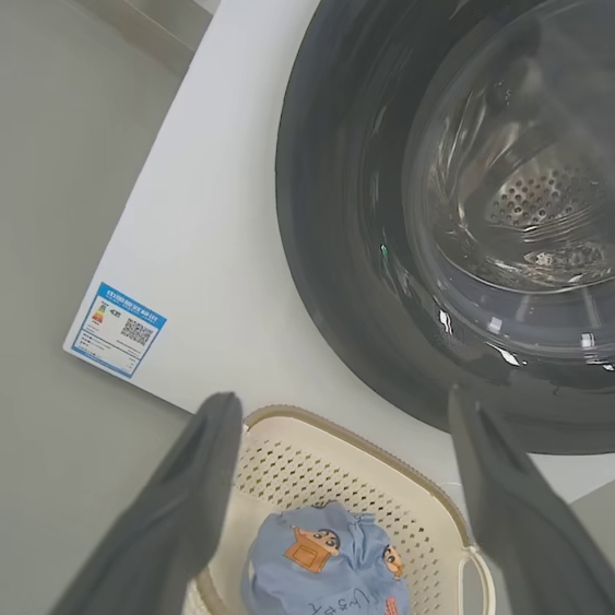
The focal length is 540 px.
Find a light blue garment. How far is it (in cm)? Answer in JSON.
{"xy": [323, 589], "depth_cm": 48.2}
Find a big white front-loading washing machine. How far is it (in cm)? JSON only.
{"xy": [571, 168], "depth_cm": 42.5}
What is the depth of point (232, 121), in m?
0.39
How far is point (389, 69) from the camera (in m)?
0.34
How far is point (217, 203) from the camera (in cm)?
43.1
